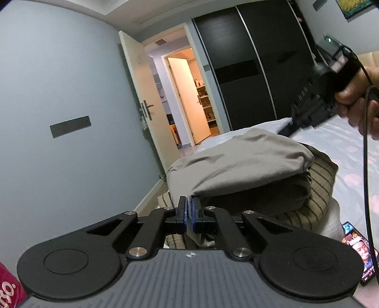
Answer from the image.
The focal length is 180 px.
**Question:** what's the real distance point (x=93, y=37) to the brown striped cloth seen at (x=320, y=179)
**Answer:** 2.15 m

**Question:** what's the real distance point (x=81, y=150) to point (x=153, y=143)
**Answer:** 1.12 m

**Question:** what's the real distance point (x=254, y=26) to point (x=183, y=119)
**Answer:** 2.40 m

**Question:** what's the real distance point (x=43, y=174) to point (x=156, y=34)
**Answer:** 2.53 m

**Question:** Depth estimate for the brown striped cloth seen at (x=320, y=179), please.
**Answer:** 0.16 m

